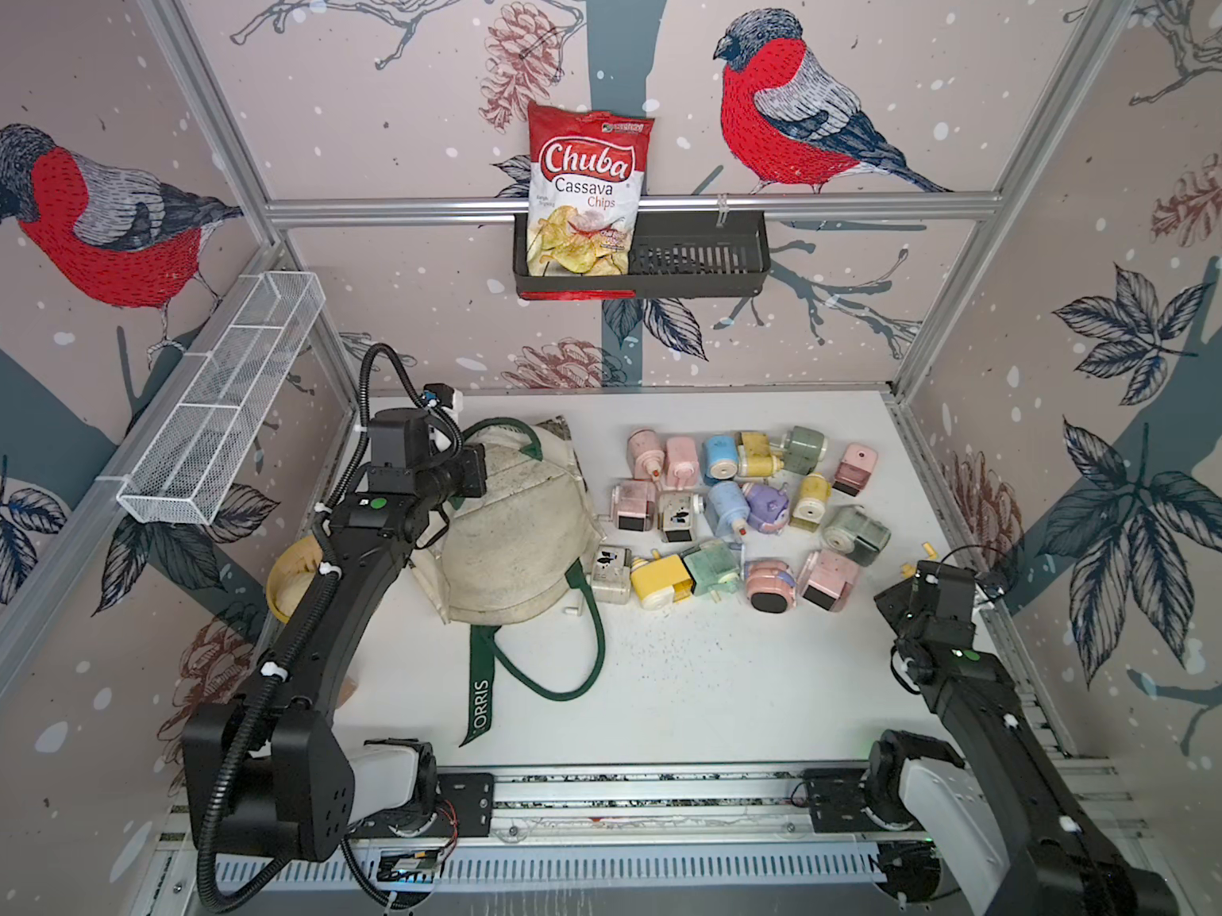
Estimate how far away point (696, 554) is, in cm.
92.6
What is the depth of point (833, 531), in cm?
96.3
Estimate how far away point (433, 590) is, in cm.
87.6
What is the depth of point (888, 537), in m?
0.951
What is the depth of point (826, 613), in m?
0.914
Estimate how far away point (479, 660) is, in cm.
86.6
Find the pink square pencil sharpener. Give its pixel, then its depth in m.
(854, 467), 1.031 m
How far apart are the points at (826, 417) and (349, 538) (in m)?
0.971
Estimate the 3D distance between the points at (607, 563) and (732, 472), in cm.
28.6
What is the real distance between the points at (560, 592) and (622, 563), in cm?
11.1
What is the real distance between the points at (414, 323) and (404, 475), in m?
0.625
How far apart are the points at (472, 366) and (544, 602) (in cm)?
55.2
